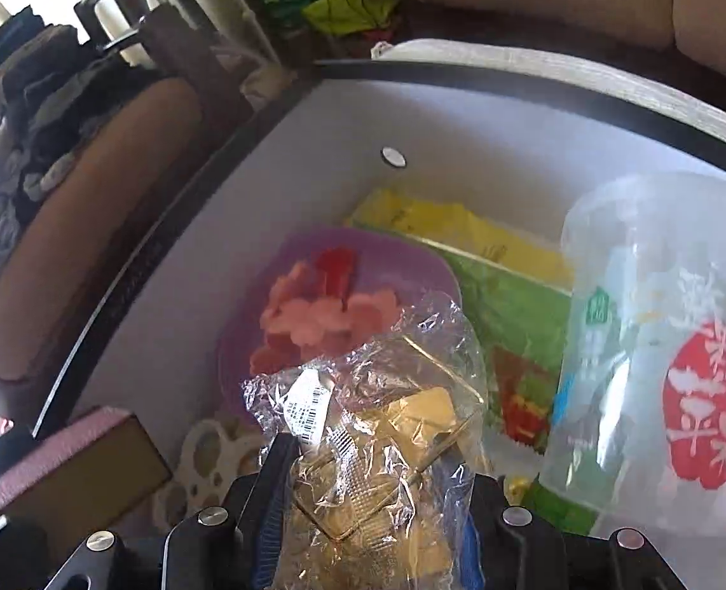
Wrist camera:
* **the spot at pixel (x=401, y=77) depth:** 0.187 m
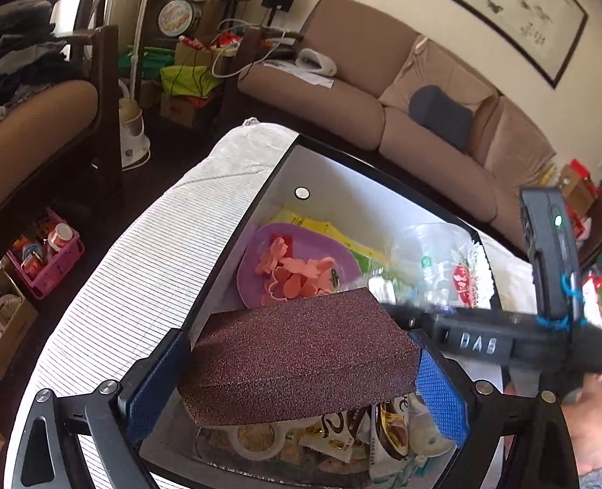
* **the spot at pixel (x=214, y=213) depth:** 0.329 m
